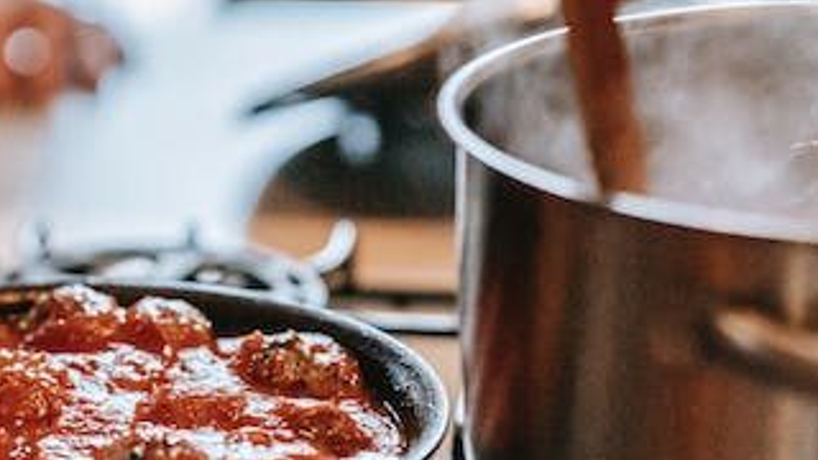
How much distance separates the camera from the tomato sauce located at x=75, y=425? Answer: 41.1 inches.
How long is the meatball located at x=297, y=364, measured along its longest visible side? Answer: 1.7 inches.
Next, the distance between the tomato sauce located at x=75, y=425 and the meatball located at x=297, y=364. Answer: 3.1 inches.
